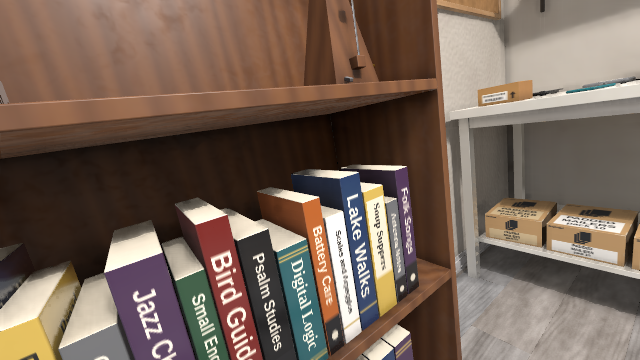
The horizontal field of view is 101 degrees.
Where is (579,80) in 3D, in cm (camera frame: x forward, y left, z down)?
(127.4, -125.1, -48.0)

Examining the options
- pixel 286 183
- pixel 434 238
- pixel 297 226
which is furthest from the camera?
pixel 286 183

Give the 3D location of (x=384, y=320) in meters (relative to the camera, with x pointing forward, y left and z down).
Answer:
(0.463, -0.113, 0.246)

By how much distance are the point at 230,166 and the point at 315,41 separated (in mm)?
328

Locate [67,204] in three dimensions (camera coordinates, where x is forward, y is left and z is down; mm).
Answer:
(459, 439, 43)

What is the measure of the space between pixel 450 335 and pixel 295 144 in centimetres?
60.1

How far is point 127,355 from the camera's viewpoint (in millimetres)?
255

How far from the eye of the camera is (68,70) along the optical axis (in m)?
0.449

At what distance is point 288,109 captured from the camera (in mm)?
399

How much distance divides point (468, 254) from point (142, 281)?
133.2cm

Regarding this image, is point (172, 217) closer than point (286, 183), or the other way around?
point (172, 217)

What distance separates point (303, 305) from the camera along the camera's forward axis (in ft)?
1.220

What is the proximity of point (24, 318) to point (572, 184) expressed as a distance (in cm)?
196.1

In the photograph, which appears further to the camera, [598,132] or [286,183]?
[598,132]

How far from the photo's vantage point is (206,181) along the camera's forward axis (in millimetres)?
589

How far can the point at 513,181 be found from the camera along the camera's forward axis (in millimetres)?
1603

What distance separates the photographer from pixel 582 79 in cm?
126.5

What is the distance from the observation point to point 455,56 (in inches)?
46.82

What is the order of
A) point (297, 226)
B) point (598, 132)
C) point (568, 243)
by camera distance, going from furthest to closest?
1. point (598, 132)
2. point (568, 243)
3. point (297, 226)

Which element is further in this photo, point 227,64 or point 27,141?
point 227,64

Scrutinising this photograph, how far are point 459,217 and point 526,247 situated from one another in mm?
291

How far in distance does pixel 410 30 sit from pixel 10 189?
2.436ft

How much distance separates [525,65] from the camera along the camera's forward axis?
1.423m
